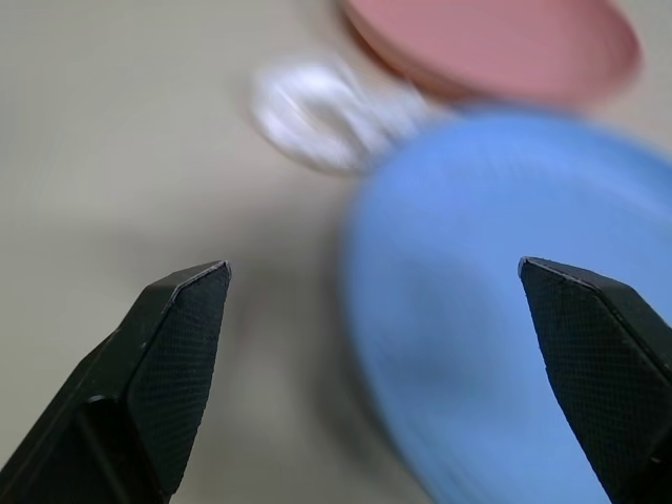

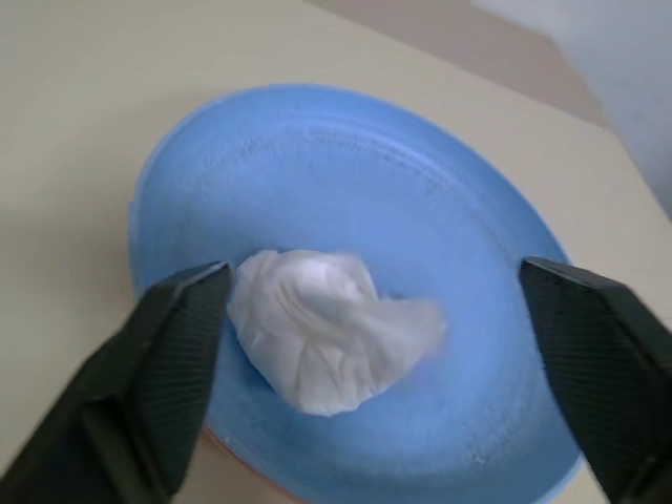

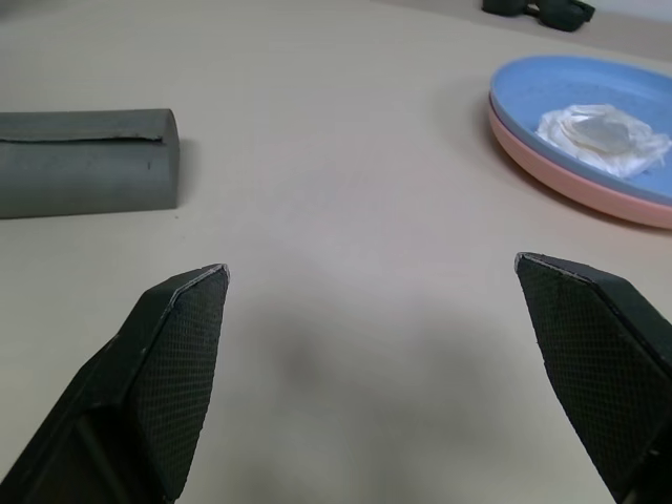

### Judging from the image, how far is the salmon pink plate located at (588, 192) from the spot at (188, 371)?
roughly 240 mm

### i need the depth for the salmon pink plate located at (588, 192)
roughly 235 mm

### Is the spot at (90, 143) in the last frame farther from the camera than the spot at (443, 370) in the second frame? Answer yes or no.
yes

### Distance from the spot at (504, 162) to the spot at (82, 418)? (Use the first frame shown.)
roughly 189 mm

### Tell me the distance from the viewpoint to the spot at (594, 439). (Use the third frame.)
roughly 72 mm

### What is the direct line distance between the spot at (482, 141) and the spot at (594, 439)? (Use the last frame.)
roughly 268 mm

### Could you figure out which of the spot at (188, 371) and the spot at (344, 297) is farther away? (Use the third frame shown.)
the spot at (344, 297)

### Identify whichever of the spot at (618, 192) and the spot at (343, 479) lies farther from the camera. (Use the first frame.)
the spot at (618, 192)

